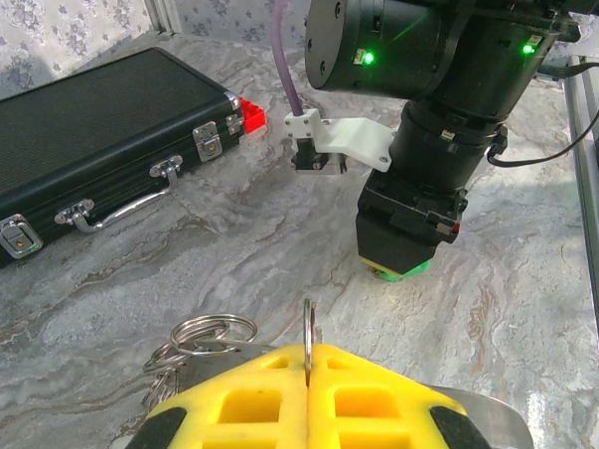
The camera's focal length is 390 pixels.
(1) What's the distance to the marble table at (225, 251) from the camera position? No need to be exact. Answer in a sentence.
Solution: The picture puts the marble table at (225, 251) at a depth of 36 centimeters.
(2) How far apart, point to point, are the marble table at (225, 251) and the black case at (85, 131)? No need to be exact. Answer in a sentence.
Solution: Measured point to point, the marble table at (225, 251) and the black case at (85, 131) are 19 centimeters apart.
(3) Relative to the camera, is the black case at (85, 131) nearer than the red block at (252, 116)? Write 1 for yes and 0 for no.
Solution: 1
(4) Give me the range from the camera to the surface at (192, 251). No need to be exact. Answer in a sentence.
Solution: The camera sees the surface at (192, 251) at a depth of 36 centimeters.
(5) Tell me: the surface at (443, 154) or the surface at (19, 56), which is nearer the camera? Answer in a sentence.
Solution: Of the surface at (443, 154) and the surface at (19, 56), nearest the camera position is the surface at (443, 154).
